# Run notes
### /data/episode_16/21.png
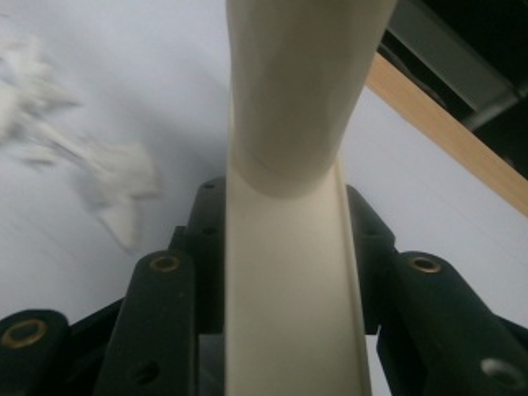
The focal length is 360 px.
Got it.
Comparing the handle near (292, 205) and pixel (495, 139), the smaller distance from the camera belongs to the handle near (292, 205).
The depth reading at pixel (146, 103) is 16.7 centimetres.
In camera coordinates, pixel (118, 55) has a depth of 17.2 centimetres.
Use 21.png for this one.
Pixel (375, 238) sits 8.5 centimetres from the camera.
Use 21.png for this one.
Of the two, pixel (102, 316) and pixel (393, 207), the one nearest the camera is pixel (102, 316).
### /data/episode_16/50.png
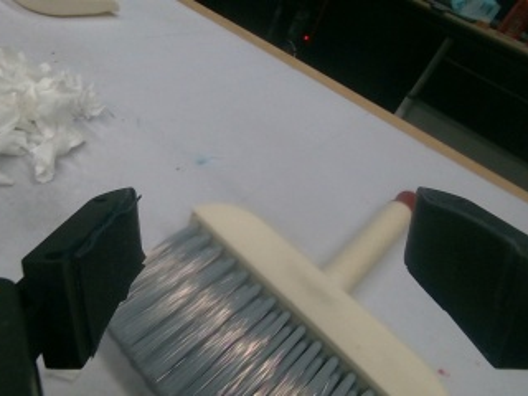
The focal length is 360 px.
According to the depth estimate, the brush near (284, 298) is 17.6 centimetres from the camera.
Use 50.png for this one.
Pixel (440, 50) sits 146.5 centimetres from the camera.
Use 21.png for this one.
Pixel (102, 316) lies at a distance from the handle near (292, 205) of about 4.8 centimetres.
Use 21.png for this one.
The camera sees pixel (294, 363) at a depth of 6.7 centimetres.
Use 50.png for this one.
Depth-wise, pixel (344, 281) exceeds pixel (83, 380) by 8.1 centimetres.
